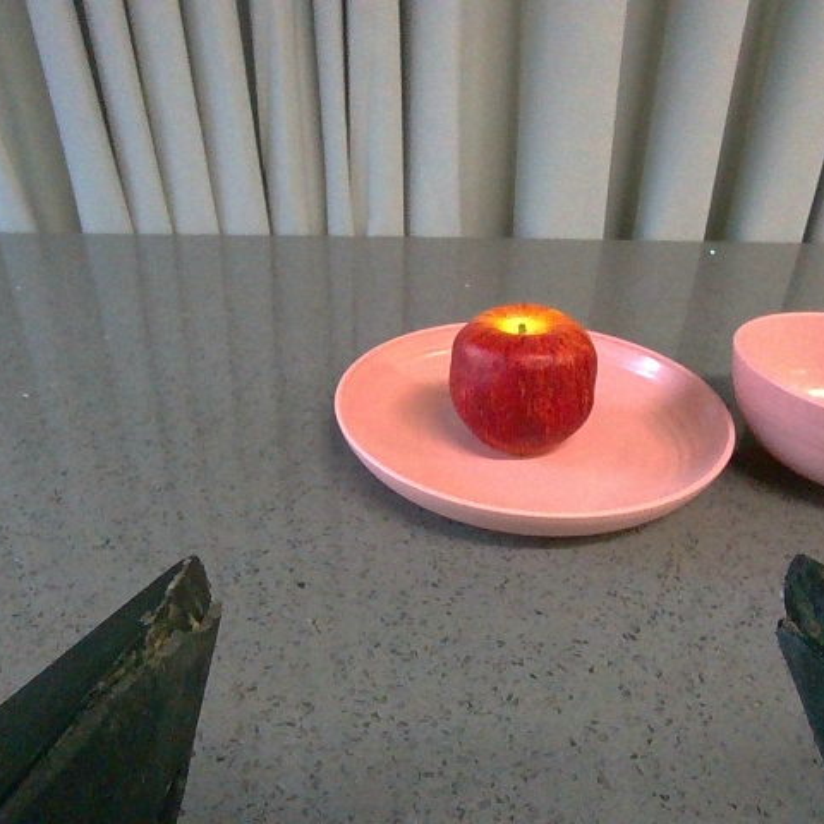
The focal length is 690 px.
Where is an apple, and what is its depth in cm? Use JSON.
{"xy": [521, 385], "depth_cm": 30.5}
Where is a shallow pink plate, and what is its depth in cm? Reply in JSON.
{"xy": [654, 442], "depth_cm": 35.0}
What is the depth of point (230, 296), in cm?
56.5
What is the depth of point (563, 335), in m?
0.32
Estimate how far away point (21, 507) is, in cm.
30.9
